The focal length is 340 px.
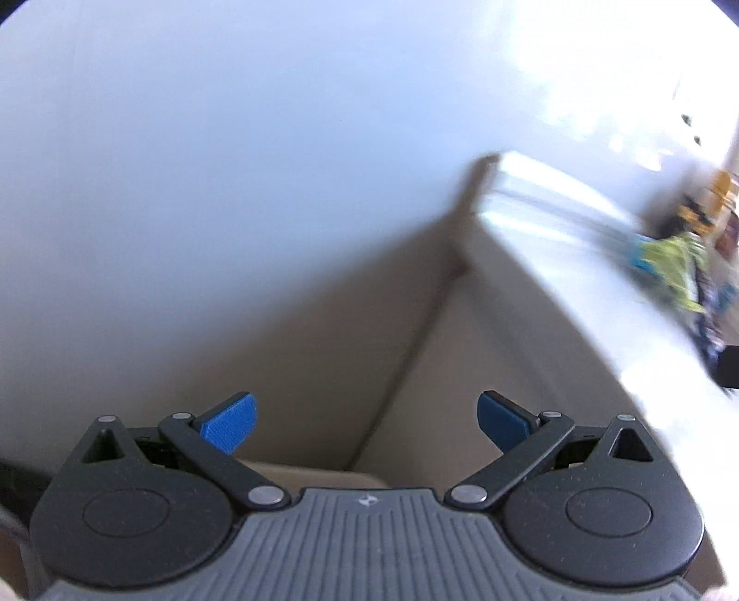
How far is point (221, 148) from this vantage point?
0.550 ft

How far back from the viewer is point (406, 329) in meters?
0.33

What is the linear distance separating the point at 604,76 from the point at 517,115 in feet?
0.38

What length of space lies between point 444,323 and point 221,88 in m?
0.26

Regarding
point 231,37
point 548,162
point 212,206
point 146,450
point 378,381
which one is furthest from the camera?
point 378,381

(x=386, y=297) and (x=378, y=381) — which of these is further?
(x=378, y=381)

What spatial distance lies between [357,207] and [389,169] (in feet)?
0.11

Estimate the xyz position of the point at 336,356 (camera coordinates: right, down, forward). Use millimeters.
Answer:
(-34, 46, 323)

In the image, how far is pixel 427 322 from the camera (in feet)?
1.07

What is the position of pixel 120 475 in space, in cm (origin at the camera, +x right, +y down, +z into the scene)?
(-5.5, 3.7, 5.3)

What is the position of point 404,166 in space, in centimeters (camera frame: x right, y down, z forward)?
(2.1, -9.3, 21.3)

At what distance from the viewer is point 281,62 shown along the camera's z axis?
0.14 metres

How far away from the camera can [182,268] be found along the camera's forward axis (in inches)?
8.28

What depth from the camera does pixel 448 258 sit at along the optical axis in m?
0.28

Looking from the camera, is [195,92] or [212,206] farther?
[212,206]

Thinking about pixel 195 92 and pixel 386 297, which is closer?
pixel 195 92

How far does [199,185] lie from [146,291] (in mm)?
93

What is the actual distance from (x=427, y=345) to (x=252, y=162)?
0.765 feet

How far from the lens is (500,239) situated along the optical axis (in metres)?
0.23

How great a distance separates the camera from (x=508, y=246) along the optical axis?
0.722 ft

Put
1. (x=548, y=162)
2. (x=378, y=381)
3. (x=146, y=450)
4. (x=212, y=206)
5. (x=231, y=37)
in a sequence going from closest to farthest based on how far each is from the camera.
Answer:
(x=146, y=450) → (x=231, y=37) → (x=212, y=206) → (x=548, y=162) → (x=378, y=381)

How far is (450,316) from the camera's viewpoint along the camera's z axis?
12.01 inches

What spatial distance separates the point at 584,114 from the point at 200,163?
0.30 m
